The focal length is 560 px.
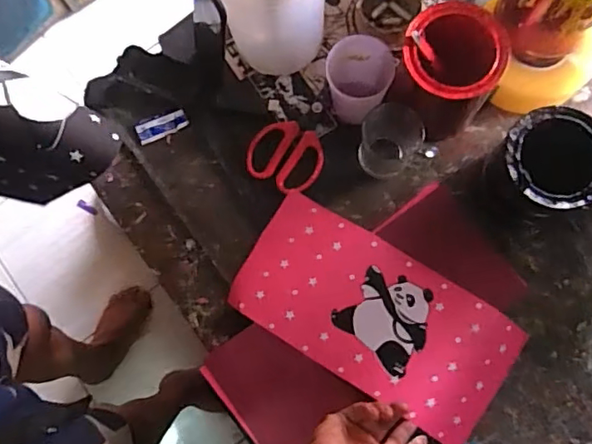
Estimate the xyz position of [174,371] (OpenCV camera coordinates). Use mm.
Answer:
(-279, 343, 1296)

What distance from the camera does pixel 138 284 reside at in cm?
135.2

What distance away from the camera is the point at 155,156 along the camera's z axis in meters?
0.74

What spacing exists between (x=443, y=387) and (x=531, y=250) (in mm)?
205

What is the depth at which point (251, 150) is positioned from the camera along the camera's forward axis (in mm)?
711

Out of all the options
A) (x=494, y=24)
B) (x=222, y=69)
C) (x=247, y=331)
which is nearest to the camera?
(x=494, y=24)

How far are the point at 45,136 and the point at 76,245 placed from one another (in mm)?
956

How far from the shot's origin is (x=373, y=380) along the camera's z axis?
2.083 feet

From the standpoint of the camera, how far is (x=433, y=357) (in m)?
0.64

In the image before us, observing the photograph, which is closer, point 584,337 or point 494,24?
point 494,24

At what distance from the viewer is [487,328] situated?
0.65 m

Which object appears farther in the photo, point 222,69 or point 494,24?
point 222,69

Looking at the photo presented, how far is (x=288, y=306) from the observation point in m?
0.66

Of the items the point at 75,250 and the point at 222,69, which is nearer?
the point at 222,69

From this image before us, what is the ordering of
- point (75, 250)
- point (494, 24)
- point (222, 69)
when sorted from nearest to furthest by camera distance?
point (494, 24), point (222, 69), point (75, 250)

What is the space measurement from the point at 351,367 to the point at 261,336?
0.11 metres

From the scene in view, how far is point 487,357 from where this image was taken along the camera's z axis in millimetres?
646

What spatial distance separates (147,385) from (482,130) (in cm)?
96.5

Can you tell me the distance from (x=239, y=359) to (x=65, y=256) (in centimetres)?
88.1

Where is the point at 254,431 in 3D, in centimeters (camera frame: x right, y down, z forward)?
(-4.7, 23.6, 63.1)

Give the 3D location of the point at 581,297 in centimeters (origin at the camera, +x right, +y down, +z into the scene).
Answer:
(34.7, 9.1, 67.5)

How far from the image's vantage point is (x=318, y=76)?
0.73m

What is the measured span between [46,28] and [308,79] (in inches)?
41.27
